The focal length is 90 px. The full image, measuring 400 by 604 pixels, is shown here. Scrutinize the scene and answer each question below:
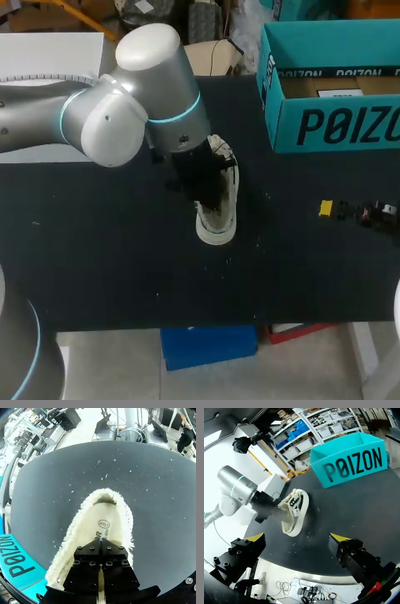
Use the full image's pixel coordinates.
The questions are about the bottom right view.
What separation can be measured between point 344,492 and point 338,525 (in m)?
0.16

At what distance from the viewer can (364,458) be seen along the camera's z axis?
256 mm

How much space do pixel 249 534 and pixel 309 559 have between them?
1.979 feet

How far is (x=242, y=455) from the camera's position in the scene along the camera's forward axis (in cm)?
145.6

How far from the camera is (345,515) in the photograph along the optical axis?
0.29m

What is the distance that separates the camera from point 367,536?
0.651ft

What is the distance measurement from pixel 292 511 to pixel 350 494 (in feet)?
0.86

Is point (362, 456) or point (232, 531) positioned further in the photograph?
point (232, 531)

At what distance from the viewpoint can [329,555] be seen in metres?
0.24

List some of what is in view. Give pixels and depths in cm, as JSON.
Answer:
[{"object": "shoe", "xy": [296, 515], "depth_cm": 37.3}, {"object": "shoebox", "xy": [351, 461], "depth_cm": 28.7}]

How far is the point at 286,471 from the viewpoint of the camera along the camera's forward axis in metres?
2.47

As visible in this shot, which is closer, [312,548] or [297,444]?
[312,548]

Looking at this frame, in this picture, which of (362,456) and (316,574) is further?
(362,456)

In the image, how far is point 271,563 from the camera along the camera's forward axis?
1.18 meters

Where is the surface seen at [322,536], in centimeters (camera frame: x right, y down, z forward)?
(7.6, 10.9, 29.5)

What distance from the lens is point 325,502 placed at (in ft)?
1.25

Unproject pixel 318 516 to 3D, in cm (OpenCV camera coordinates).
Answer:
(7.0, 4.4, 35.9)

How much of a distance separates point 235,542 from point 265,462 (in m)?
2.43
